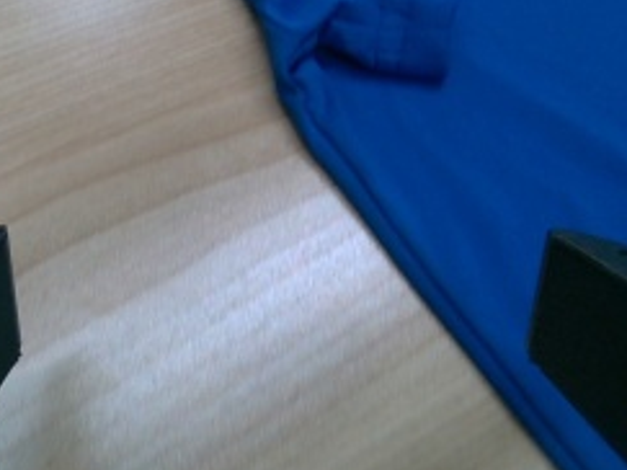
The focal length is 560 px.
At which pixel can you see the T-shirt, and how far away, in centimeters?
[581, 71], 18.2 centimeters

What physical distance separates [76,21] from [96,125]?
41 millimetres

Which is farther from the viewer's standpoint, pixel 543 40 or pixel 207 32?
pixel 543 40

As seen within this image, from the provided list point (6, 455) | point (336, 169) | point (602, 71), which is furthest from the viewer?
point (602, 71)

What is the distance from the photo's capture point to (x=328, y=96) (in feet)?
0.514

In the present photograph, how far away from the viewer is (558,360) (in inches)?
3.56

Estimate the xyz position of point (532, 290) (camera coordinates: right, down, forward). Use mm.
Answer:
(51, 13, 142)

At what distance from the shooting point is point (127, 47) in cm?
15.7

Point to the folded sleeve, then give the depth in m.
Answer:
[388, 27], 0.162 m

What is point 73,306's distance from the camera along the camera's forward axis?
0.119m

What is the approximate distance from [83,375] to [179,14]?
113 millimetres

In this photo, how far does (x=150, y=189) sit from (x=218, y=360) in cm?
4.6

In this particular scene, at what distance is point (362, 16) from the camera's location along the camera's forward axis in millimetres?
160

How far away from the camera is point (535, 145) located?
6.42 inches

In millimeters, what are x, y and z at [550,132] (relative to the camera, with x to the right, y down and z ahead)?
(65, -29, 166)

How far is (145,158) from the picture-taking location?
0.460 feet

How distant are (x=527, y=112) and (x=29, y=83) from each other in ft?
0.462

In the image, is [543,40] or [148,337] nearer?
[148,337]

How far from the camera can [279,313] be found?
0.128m
